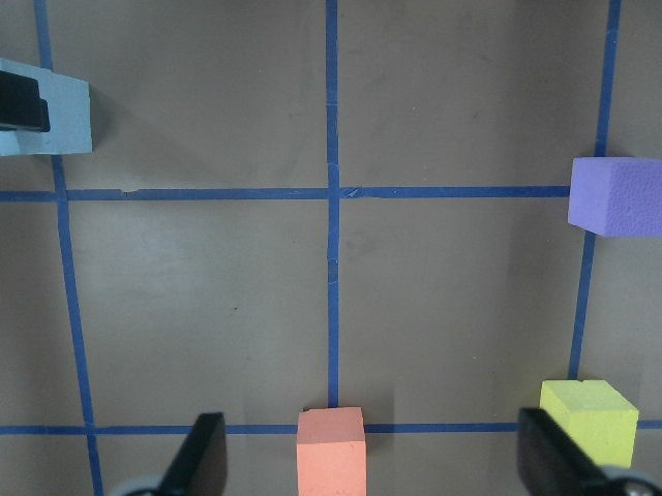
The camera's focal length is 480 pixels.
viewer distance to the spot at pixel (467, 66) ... 41.1 cm.
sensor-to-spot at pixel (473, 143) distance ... 42.5 cm.
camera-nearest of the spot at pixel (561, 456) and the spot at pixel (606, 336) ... The spot at pixel (561, 456).
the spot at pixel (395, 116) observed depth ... 42.0 cm.
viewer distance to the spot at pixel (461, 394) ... 48.0 cm.
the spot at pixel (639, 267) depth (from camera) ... 45.2 cm.
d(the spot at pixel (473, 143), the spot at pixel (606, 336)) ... 23.3 cm.
